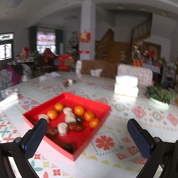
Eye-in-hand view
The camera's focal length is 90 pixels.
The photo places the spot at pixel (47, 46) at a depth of 17 ft.
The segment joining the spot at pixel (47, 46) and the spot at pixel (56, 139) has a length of 21 ft.
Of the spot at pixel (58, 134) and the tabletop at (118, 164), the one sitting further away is the spot at pixel (58, 134).
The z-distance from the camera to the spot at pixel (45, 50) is 11 ft.
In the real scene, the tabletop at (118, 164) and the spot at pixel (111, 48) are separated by 14 ft, point to point.
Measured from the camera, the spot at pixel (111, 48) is 13 ft away.
